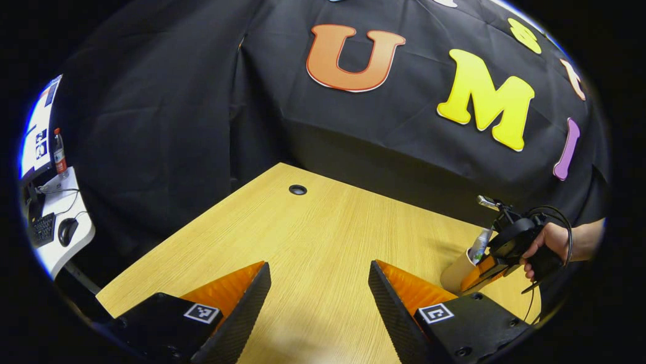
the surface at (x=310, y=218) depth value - 473 mm.
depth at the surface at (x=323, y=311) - 250 mm.
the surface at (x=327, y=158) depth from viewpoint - 652 mm.
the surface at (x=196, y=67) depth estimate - 436 mm.
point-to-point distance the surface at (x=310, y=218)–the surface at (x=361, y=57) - 562 mm.
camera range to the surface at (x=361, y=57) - 494 mm.
